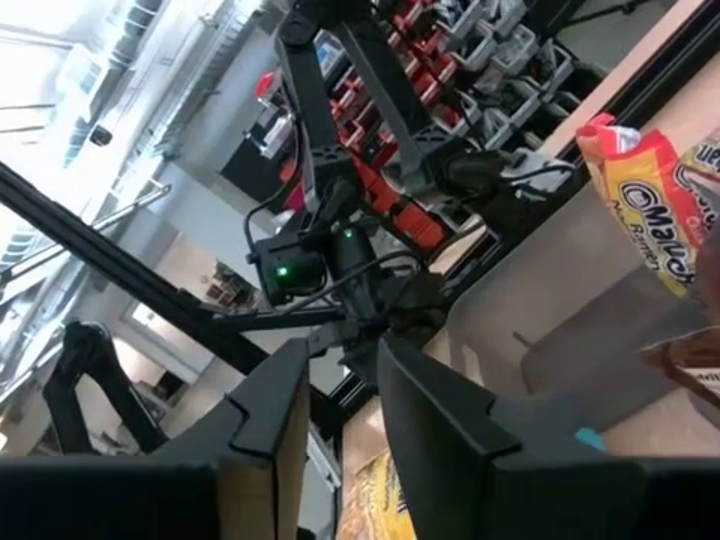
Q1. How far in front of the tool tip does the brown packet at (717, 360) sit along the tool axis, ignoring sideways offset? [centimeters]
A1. The brown packet at (717, 360) is 5.3 cm ahead.

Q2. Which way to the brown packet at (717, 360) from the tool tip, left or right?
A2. Right, I think.

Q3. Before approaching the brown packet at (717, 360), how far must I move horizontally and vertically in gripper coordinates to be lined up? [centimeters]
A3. It's 13.9 cm right and 3.3 cm down.

